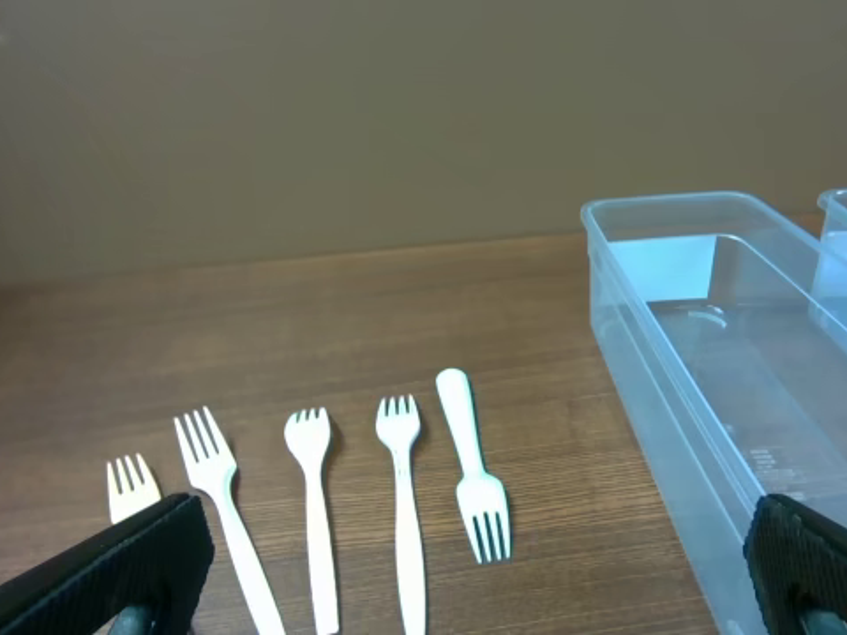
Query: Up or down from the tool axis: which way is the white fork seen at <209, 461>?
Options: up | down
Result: down
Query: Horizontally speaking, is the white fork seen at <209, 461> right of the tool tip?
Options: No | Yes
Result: No
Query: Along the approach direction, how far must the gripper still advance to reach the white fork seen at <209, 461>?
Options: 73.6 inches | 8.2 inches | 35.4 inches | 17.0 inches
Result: 8.2 inches
